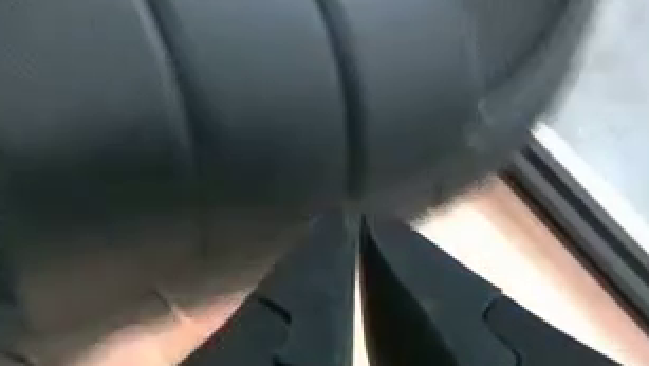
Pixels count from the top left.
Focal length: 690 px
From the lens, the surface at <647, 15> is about 58.2 inches away.
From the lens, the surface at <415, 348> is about 3.0 inches away.
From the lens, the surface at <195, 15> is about 4.2 inches away.
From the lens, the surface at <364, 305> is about 3.8 inches away.
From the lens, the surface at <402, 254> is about 3.5 inches away.
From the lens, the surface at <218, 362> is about 2.5 inches away.
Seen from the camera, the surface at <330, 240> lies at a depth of 3.7 inches.
